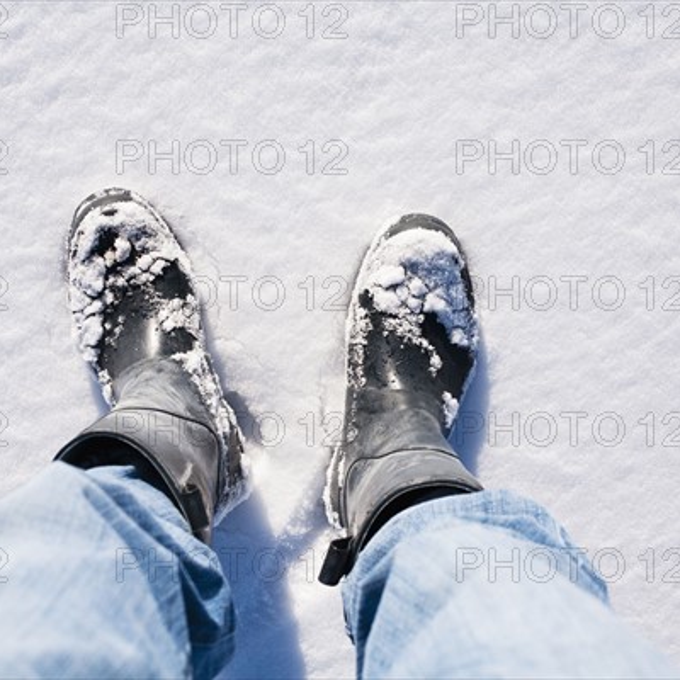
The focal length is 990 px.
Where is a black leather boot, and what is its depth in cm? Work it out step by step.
Location: (400, 385)
Endpoints: (335, 582), (434, 218)
Size in the image = √((434 - 335)² + (582 - 218)²) = 377 px
Actual size ≈ 30.0 cm
Depth = focal length · actual size / size in the image = 990 · 30.0 / 377 = 78.8 cm
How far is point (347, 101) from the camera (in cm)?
81.1
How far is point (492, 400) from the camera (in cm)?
81.8
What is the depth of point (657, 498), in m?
0.81
